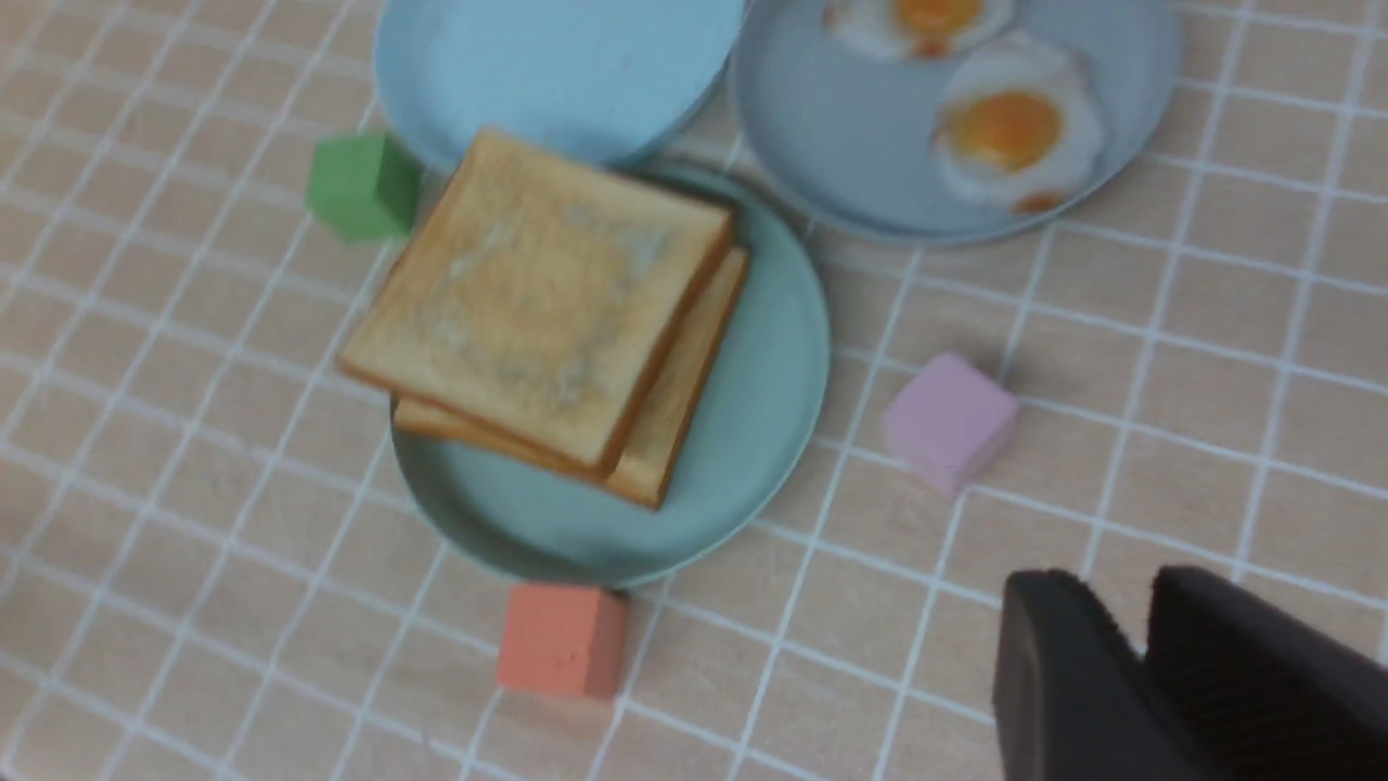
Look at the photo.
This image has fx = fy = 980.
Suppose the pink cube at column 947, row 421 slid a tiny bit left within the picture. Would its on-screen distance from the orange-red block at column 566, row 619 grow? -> No.
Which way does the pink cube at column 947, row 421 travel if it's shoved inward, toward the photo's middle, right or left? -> Left.
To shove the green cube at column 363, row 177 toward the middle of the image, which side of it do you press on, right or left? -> Left.
